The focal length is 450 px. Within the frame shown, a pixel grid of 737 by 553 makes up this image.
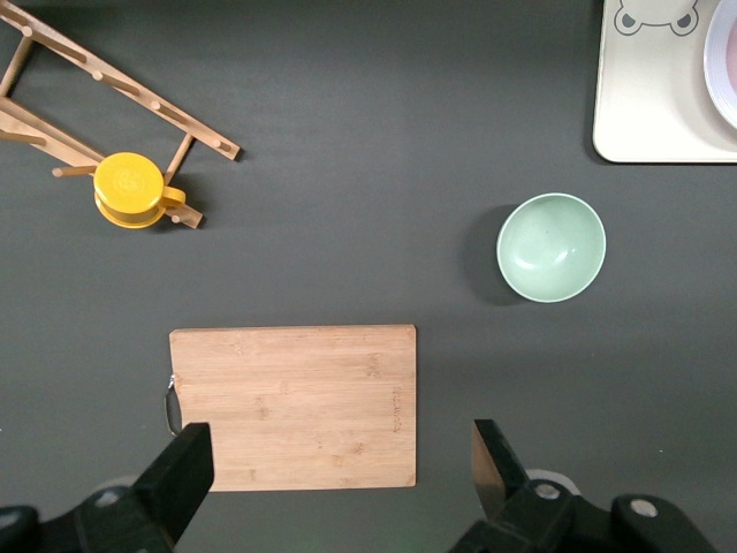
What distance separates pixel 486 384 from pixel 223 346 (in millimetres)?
366

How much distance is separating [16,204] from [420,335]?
1.823 feet

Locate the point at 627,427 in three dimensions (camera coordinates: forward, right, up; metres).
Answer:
(0.646, 0.372, -0.214)

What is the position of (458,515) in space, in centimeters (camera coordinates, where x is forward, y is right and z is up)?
(66.5, 13.0, -35.1)

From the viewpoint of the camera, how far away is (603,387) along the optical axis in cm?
63.4

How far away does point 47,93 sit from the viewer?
548 millimetres

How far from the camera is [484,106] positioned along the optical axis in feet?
1.85

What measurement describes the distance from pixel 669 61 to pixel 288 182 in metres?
0.51

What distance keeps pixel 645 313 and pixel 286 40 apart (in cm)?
59.8

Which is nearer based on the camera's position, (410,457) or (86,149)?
(86,149)

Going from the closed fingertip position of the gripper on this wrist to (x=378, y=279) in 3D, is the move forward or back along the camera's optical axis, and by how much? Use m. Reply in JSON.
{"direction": "forward", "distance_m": 0.435}

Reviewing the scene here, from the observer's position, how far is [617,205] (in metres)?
0.59

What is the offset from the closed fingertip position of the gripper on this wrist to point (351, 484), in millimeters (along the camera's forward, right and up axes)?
(473, -19, -229)

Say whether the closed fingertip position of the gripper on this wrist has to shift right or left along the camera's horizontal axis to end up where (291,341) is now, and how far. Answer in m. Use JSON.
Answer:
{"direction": "left", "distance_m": 0.097}

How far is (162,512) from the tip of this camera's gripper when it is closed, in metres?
0.07

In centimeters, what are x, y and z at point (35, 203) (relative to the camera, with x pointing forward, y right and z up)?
(57.2, -43.5, 10.1)

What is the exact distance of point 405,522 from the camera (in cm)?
66.5

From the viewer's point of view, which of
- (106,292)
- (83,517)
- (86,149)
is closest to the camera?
(83,517)

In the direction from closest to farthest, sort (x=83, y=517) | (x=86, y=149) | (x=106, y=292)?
(x=83, y=517), (x=86, y=149), (x=106, y=292)

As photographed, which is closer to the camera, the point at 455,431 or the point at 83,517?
the point at 83,517

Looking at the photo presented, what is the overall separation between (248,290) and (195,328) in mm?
91

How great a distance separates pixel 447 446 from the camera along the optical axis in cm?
64.4

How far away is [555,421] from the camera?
64.1cm

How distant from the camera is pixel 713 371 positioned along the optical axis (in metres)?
0.63

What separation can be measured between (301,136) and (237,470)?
0.47 meters

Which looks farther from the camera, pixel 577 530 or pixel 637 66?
pixel 637 66

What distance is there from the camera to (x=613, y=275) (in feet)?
1.99
